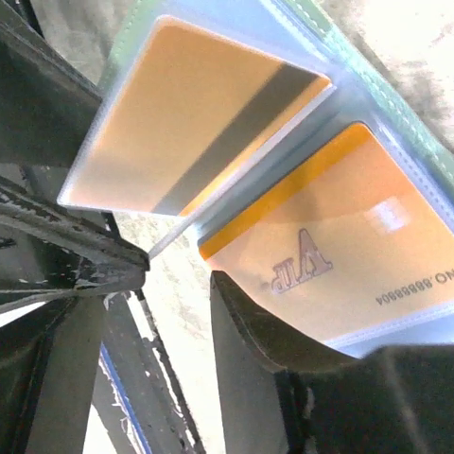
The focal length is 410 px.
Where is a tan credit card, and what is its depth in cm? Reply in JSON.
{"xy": [340, 251], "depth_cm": 13.7}
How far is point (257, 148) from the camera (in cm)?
13.6
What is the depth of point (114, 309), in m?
0.262
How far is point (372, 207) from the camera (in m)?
0.125
